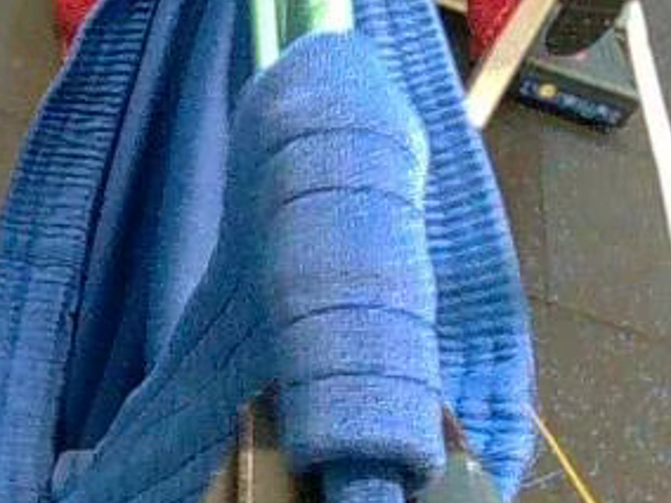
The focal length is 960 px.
the surface at [365, 74] depth value - 9.8cm
the surface at [142, 114] depth value - 16.2cm
the surface at [204, 152] depth value - 16.1cm
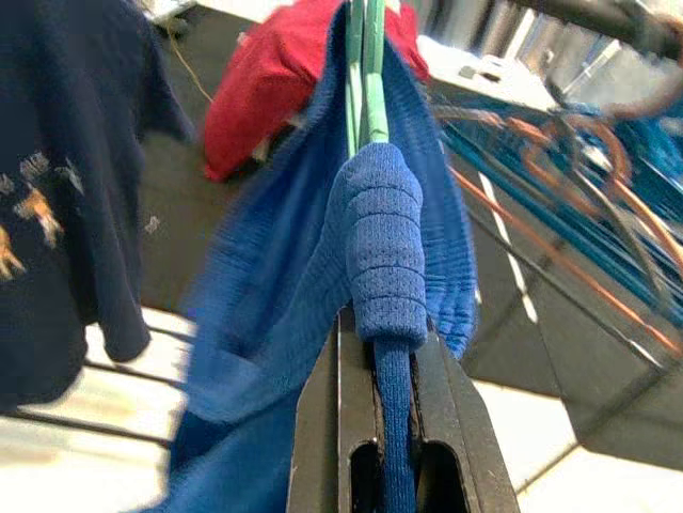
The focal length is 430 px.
the surface at [336, 270] depth value - 11.4cm
the surface at [25, 255] depth value - 46.3cm
the surface at [375, 134] depth value - 12.5cm
